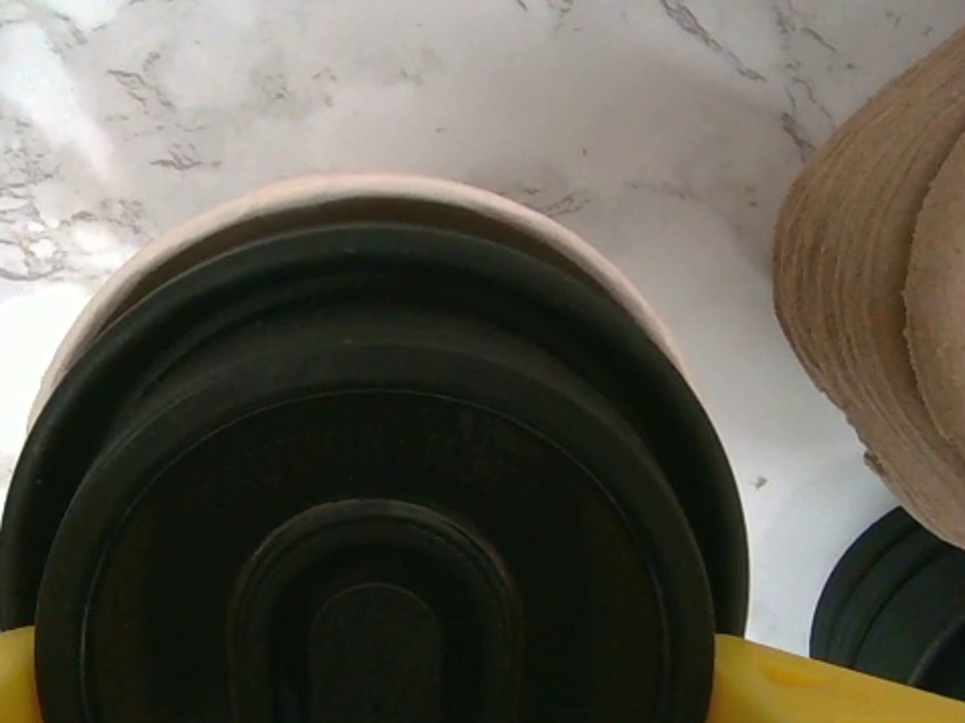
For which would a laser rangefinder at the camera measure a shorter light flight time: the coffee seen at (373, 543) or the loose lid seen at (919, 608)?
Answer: the coffee
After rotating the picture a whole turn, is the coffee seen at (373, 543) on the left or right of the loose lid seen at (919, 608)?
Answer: left
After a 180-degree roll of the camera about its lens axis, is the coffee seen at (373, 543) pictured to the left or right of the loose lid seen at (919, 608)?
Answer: right
